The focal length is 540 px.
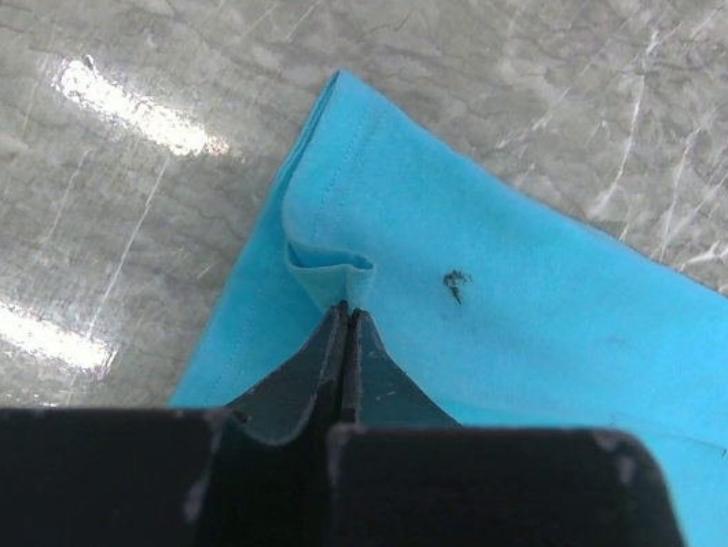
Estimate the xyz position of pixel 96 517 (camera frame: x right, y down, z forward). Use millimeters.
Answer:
(-15, 14, 31)

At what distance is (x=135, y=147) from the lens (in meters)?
0.172

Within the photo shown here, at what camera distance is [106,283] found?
17.5cm

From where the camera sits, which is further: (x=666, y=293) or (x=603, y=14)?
(x=666, y=293)

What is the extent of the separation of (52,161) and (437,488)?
17.4cm

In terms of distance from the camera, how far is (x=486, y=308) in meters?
0.214

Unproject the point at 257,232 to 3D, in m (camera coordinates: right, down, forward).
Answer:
(-0.037, -0.014, 0.186)

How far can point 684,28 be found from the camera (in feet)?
0.747

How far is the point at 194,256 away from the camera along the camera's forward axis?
0.597ft

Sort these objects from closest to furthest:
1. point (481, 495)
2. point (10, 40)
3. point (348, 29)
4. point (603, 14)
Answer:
point (481, 495) < point (10, 40) < point (348, 29) < point (603, 14)

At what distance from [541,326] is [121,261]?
0.532 feet

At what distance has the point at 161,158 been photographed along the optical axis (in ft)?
0.572

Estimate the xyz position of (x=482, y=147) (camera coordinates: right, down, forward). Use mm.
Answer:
(46, -49, 208)

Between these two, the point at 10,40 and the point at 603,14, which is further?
the point at 603,14

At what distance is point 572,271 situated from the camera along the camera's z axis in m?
0.222

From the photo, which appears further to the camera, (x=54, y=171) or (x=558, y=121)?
(x=558, y=121)

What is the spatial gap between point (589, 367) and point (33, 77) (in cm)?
23.5

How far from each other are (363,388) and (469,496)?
59 mm

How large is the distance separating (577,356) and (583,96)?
110 millimetres

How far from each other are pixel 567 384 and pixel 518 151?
4.04 inches

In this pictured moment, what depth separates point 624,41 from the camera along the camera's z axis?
0.220 metres

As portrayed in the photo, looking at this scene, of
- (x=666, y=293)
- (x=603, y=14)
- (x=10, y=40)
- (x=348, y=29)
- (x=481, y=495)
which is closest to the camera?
(x=481, y=495)

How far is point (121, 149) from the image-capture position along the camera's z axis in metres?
0.170
